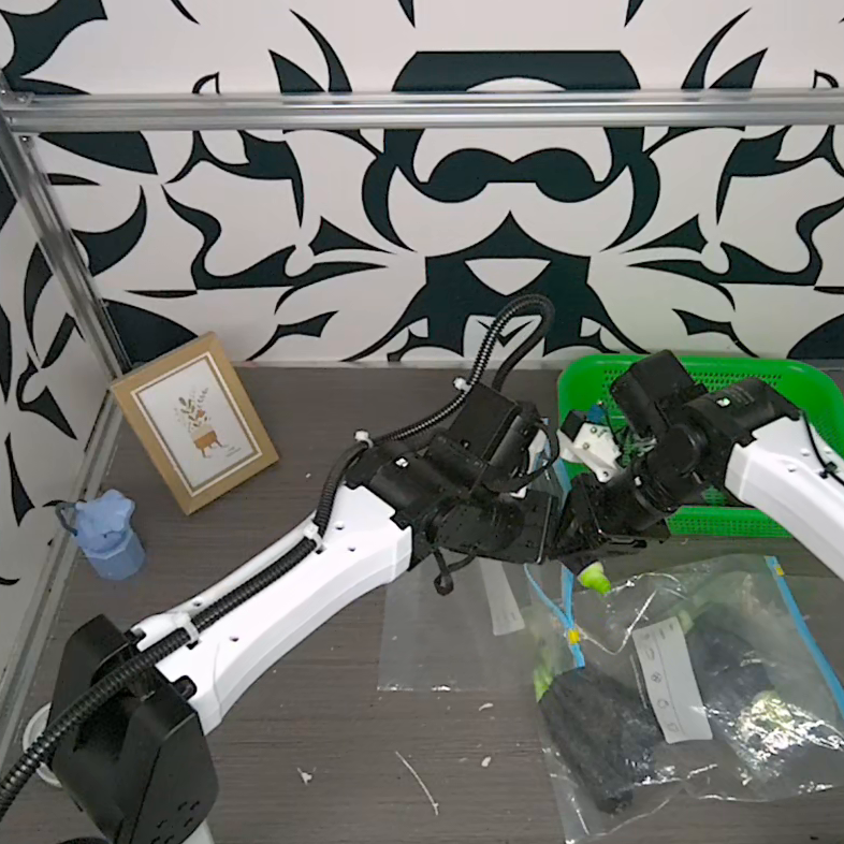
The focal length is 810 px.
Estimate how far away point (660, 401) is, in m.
0.684
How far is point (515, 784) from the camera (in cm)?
85.3
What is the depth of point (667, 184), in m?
1.044
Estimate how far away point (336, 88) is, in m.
0.945
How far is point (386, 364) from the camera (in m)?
1.261
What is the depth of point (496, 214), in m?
1.073
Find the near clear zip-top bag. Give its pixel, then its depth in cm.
(697, 680), 84.6 cm
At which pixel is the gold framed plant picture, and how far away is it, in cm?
(191, 409), 103.5 cm
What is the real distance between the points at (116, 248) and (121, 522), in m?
0.457
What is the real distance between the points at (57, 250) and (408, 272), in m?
0.467
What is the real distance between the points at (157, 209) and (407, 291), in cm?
34.6
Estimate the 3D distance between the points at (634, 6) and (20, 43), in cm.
67.4
